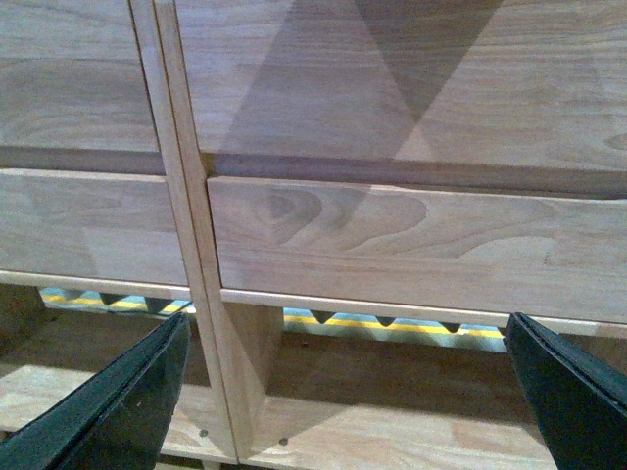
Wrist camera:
[request] Give me the range from the camera to the point at <244, 229>. No need to be exact.
[reply] That's 41 cm.
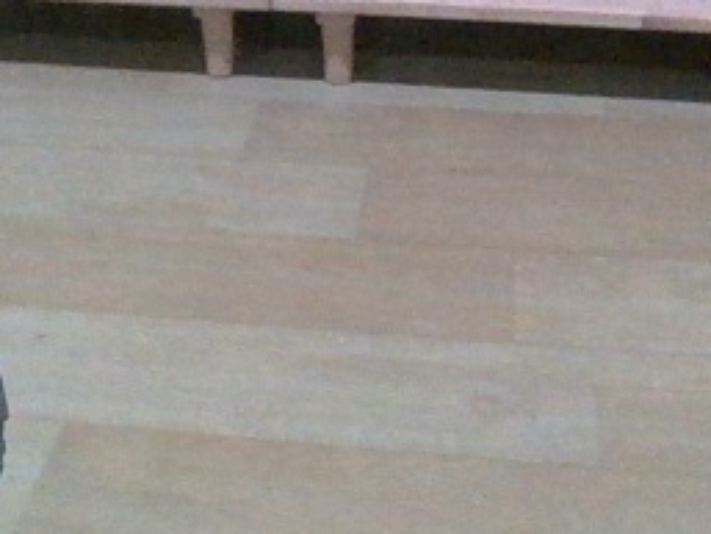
[request] Give me the range from the camera to the point at <275, 372>. No need to be exact.
[reply] That's 88 cm.
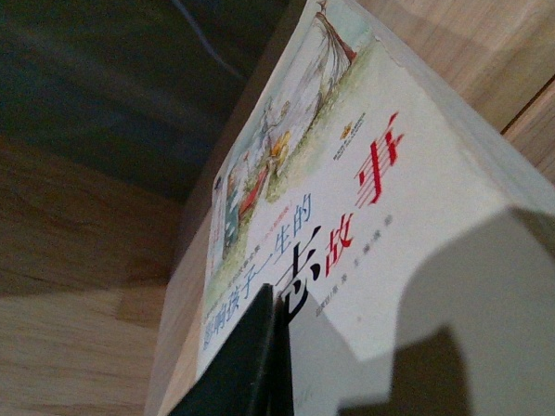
[request] Give me the range from the camera to the point at <327, 347>. No need to be exact.
[reply] That's 8 cm.
